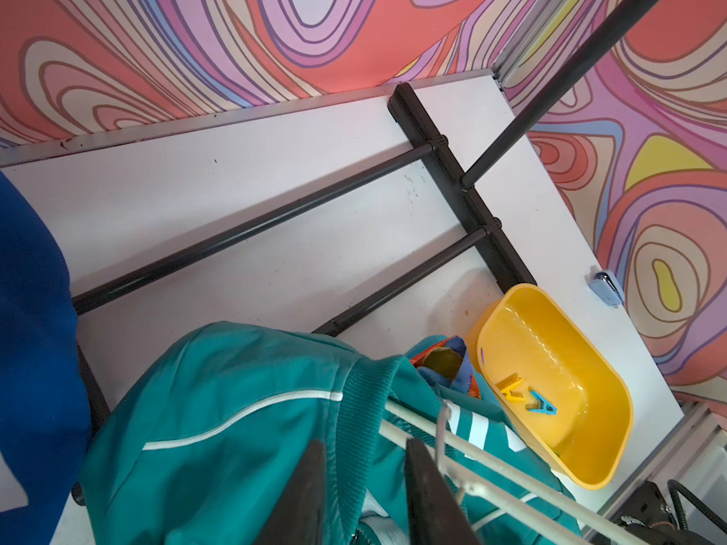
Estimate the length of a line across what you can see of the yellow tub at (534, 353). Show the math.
Actual size: about 25.2 cm
Edge pixels: (487, 311), (618, 462)
Size in the image = sqrt((618 - 487)^2 + (462 - 311)^2) = 200 px
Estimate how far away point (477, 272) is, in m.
0.519
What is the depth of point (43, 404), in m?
0.181
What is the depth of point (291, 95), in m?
0.524
